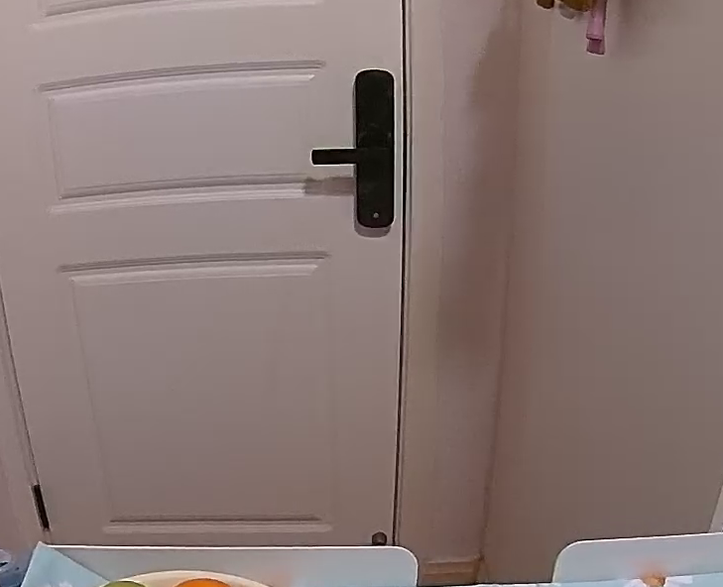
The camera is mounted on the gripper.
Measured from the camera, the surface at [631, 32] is 0.756 m away.
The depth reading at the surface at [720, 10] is 0.565 m.
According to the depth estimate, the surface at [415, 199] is 1.291 m from the camera.
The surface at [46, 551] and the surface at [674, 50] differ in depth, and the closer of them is the surface at [46, 551].
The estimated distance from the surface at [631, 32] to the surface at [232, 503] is 1.156 m.
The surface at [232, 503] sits 1.453 m from the camera.
